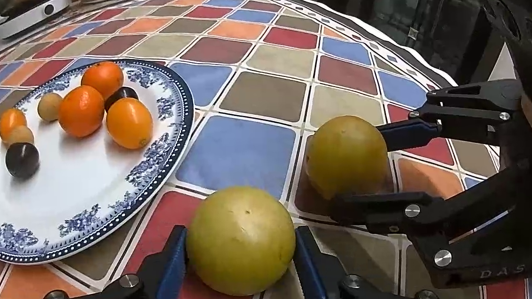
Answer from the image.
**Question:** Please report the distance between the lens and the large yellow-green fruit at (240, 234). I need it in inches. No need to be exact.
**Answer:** about 4 in

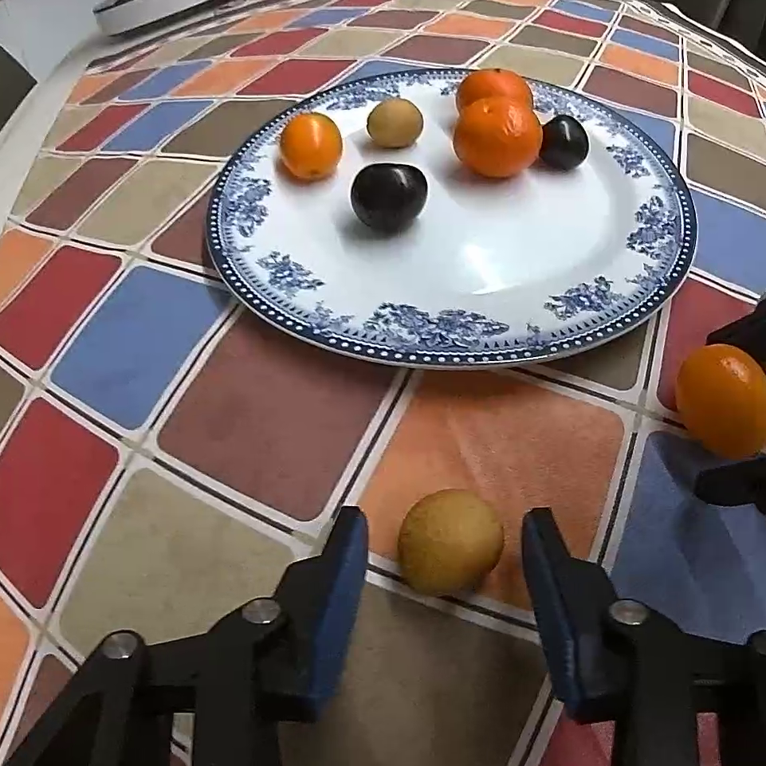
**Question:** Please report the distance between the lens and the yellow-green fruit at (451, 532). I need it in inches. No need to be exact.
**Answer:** about 4 in

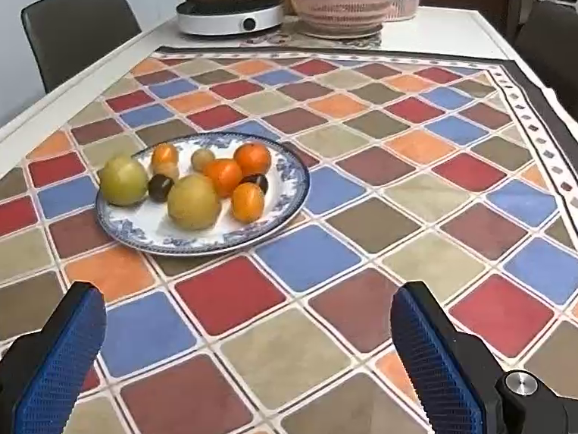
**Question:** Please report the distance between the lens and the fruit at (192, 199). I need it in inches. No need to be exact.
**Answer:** about 16 in

